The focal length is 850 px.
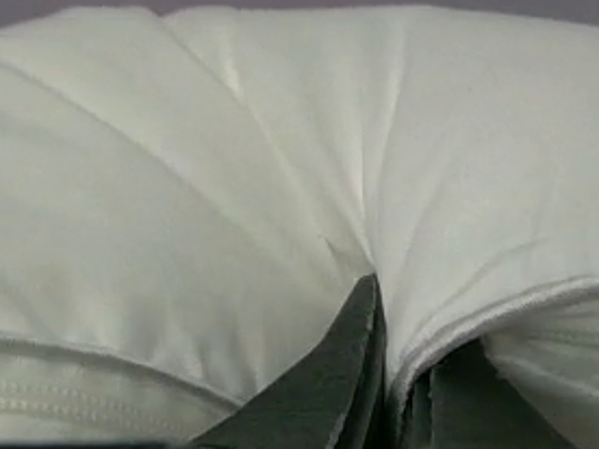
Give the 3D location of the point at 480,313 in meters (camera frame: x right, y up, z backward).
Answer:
(0.024, -0.012, -0.113)

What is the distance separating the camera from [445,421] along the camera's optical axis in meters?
0.085

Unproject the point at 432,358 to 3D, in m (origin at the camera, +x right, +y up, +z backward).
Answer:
(0.016, -0.016, -0.105)

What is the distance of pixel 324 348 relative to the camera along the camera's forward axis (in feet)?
0.366

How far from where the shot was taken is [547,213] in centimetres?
12.5

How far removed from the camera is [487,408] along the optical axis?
88mm

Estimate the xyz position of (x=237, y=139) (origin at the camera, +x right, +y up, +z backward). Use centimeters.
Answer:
(-1.2, 1.8, -18.0)

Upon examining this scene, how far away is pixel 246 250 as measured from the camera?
0.166m

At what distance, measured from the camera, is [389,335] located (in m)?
0.116

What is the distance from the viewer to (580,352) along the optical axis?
120mm

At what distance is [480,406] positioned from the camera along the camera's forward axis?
0.292 ft

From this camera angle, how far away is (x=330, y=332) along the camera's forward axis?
0.116m
